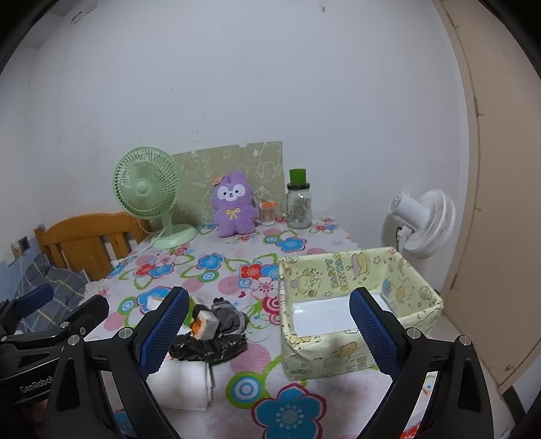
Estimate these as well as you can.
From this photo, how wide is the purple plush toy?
123 mm

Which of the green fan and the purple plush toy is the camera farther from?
The purple plush toy

